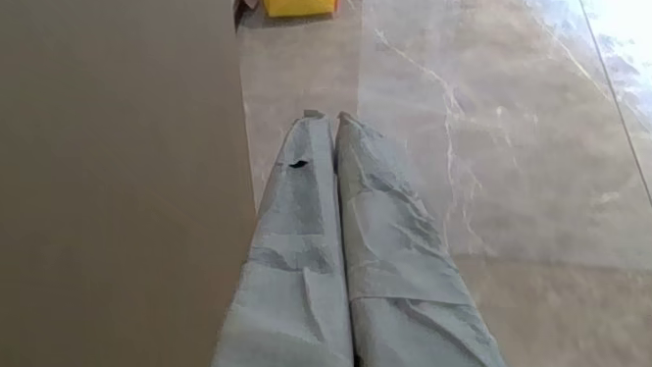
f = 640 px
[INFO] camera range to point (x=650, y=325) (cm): 91.5
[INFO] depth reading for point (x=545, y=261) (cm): 98.8
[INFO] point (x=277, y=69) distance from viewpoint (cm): 132.5
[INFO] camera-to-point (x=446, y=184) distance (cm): 109.7
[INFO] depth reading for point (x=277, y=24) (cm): 144.7
